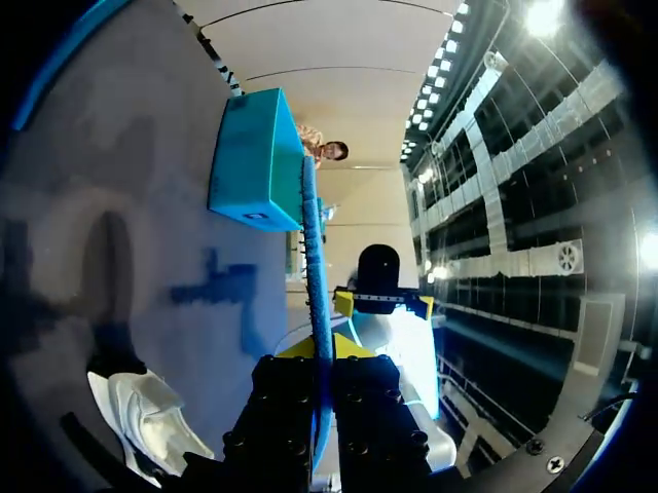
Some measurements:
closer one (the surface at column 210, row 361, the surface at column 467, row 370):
The surface at column 210, row 361
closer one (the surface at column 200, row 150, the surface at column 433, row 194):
The surface at column 200, row 150
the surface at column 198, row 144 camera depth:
0.3 m
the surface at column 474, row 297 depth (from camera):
3.9 m
